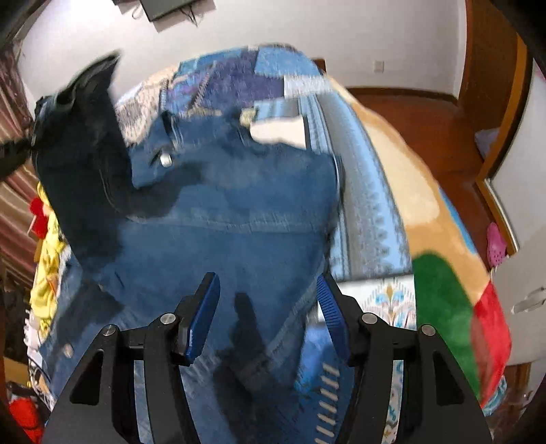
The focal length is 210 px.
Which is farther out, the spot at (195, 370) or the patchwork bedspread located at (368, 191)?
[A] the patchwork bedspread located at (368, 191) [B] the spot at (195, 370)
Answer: [A] the patchwork bedspread located at (368, 191)
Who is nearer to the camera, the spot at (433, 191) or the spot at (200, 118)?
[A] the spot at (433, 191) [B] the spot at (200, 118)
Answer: [A] the spot at (433, 191)
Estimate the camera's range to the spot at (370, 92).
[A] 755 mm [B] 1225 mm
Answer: [B] 1225 mm
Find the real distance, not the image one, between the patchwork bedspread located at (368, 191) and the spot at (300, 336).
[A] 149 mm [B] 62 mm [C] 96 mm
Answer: [A] 149 mm
